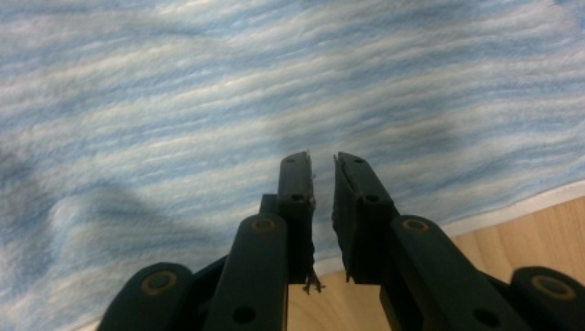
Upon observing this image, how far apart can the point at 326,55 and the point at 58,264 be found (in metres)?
0.16

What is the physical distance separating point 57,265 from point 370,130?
0.529 ft

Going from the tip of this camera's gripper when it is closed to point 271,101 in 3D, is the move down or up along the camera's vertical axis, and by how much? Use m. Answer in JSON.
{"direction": "up", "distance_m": 0.035}

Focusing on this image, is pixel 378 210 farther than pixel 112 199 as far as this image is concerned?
No

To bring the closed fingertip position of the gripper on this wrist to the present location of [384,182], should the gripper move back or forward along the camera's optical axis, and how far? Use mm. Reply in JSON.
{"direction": "forward", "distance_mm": 30}

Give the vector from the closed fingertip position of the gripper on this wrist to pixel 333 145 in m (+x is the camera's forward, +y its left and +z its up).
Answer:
(0.026, -0.010, 0.016)

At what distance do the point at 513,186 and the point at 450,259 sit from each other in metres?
0.12

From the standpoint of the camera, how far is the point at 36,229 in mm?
138

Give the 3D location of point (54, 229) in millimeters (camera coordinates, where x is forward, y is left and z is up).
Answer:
(139, 111, -30)

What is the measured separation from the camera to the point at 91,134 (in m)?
0.13

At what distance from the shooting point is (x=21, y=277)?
0.14 metres

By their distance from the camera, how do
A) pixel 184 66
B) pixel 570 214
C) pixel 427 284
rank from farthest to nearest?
pixel 570 214 → pixel 184 66 → pixel 427 284

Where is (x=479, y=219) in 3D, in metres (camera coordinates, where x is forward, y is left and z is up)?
(0.149, -0.094, -0.027)

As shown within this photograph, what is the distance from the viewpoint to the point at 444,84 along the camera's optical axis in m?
0.14

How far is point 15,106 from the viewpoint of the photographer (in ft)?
0.42

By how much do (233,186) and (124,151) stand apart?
51 millimetres

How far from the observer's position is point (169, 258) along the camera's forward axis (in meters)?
0.14

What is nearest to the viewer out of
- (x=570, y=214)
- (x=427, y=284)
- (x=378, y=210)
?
(x=427, y=284)

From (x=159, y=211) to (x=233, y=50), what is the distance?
8.1 centimetres

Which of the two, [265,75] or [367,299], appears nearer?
[265,75]

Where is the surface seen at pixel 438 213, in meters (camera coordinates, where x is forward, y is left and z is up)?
(0.147, -0.072, -0.024)

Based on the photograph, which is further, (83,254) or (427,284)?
(83,254)

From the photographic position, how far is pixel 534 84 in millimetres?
137

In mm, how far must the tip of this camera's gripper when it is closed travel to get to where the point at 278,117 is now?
38

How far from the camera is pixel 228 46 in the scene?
5.02 inches

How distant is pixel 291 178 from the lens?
0.291ft

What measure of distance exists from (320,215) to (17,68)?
0.469 ft
